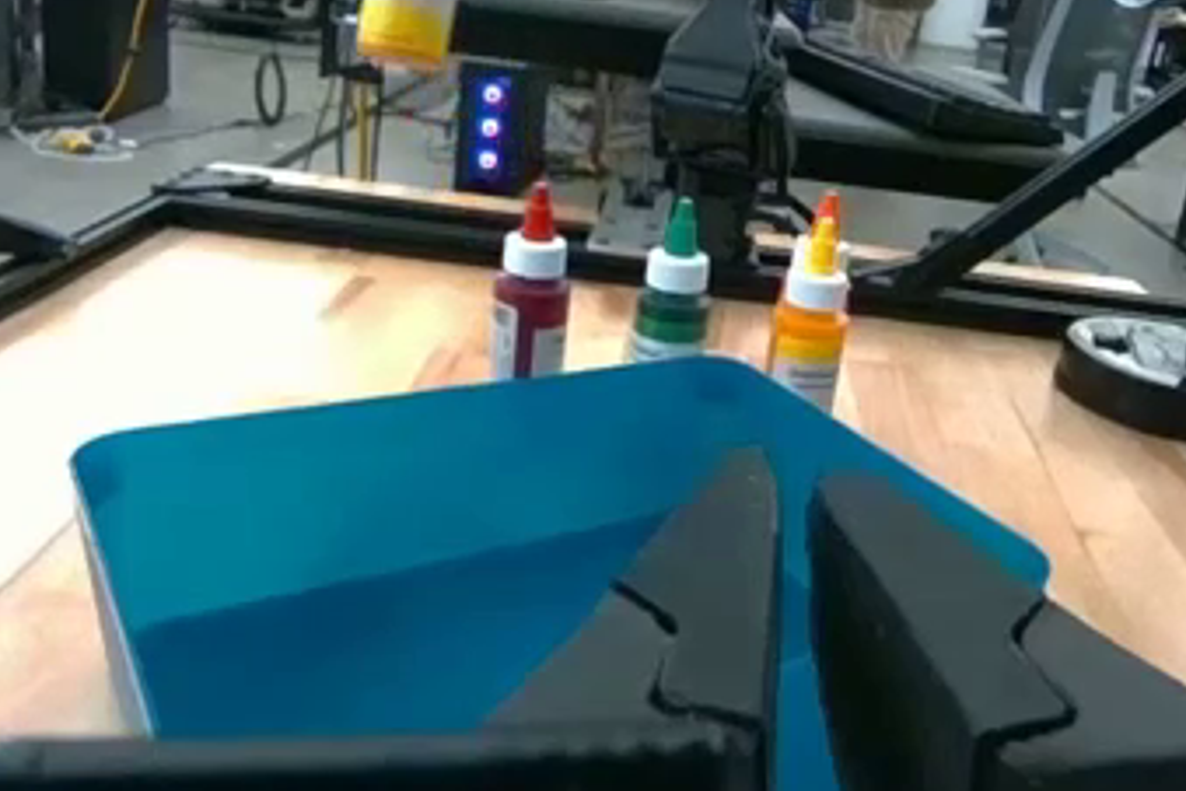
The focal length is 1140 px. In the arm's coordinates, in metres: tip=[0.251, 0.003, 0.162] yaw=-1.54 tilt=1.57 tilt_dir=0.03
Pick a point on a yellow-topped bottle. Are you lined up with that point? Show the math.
Yellow-topped bottle: at (407, 8)
Where the gripper would land if it went straight down: below the picture
Error right in the picture ≈ -0.127 m
Error up in the picture ≈ 0.355 m
Picture right, in the arm's axes = (cos(yaw), sin(yaw)) = (cos(-1.54), sin(-1.54)) = (0.031, -1.000)
Picture up, in the arm's axes = (-sin(yaw), cos(yaw)) = (1.000, 0.031)
Move = error right * picture right + error up * picture up = -0.127 * (0.031, -1.000) + 0.355 * (1.000, 0.031) = (0.351, 0.138) m
Goal = tip + move = (0.251, 0.003) + (0.351, 0.138) = (0.602, 0.141) m
Distance to move = sqrt(0.351^2 + 0.138^2) = 0.377 m
Lined up (within 0.02 m)? 0.377 >= 0.02, so no
